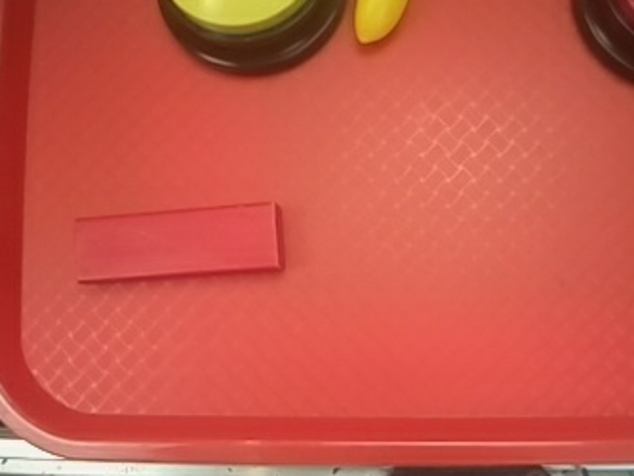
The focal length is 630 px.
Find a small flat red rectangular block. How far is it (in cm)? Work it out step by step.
Position in the image: (178, 242)
Endpoints: (74, 249), (281, 236)
Apparent size = √((281 − 74)² + (249 − 236)²) = 207 px
Physical size ≈ 9.3 cm
Distance = focal length × physical size ÷ apparent size = 630 × 9.3 ÷ 207 = 28.3 cm
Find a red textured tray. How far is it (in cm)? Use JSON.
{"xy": [593, 351], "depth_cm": 28.3}
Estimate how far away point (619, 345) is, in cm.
28.3
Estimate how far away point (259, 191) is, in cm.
28.6
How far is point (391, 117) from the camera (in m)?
0.288
